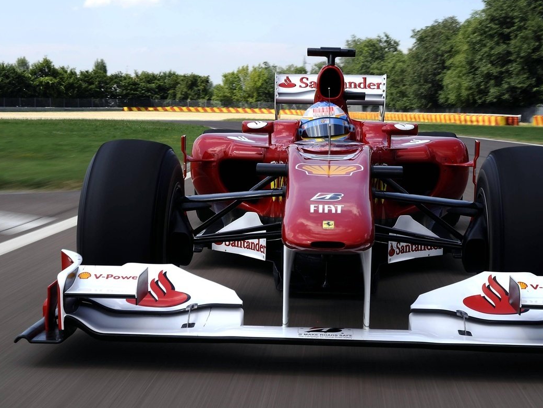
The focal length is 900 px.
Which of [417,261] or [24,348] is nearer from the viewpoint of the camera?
[24,348]

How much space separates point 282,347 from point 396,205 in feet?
6.96

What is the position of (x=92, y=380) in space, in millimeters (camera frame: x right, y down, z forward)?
(-746, 733, 3711)

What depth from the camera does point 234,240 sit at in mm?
5315

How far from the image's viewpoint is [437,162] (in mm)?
6681

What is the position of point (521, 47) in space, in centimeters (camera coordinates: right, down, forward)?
(1972, -1228, 7131)

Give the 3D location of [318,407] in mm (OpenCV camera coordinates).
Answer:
(181, 776, 3417)

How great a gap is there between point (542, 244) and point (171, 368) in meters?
1.95

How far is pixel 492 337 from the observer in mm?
3897

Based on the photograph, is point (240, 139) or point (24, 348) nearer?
point (24, 348)

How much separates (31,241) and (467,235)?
12.6 feet

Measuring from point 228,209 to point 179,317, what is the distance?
183 centimetres

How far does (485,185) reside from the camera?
5.00m

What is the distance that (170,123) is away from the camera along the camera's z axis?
1998 inches

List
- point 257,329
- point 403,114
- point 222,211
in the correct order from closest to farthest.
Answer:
point 257,329, point 222,211, point 403,114

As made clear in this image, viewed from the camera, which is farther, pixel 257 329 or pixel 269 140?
pixel 269 140

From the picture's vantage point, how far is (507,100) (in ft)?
239

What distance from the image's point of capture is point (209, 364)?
3962mm

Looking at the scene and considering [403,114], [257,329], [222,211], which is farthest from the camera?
[403,114]

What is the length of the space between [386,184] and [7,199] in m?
5.85

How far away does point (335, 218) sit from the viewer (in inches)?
169

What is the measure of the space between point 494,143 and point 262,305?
22615 mm

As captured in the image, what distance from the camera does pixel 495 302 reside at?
13.4 feet
